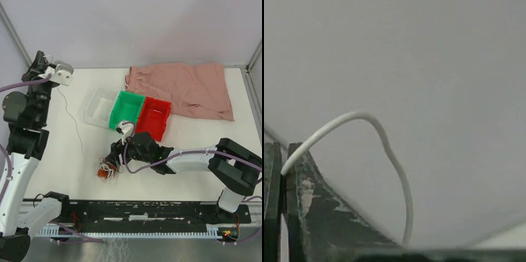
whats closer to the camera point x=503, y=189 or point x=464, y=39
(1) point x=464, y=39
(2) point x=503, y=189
1
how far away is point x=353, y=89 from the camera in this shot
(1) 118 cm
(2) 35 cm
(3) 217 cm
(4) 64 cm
4
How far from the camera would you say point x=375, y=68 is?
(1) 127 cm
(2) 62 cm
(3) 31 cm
2
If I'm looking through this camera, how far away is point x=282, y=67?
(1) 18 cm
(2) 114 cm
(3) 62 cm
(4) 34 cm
3
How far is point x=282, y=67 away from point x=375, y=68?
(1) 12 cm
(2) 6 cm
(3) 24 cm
1
